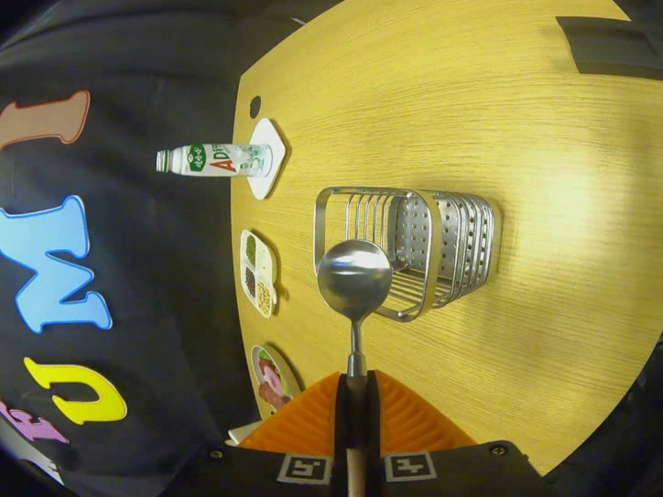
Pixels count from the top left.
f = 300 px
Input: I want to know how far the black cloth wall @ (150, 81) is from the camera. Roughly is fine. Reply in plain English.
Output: The range from the camera to the black cloth wall @ (150, 81) is 0.51 m.
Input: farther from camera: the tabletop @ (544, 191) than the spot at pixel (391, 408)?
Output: Yes
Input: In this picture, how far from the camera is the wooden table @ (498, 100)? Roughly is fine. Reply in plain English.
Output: Seen from the camera, the wooden table @ (498, 100) lies at a depth of 0.17 m.
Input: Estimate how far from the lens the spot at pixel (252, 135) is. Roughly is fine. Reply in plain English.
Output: Along the camera's viewing axis, the spot at pixel (252, 135) is 0.59 m out.
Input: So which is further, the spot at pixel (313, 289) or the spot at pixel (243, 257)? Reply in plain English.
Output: From the camera's viewpoint, the farther of the spot at pixel (313, 289) and the spot at pixel (243, 257) is the spot at pixel (243, 257).
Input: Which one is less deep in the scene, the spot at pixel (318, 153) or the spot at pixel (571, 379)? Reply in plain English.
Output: The nearer to the camera, of the spot at pixel (318, 153) and the spot at pixel (571, 379), is the spot at pixel (571, 379).
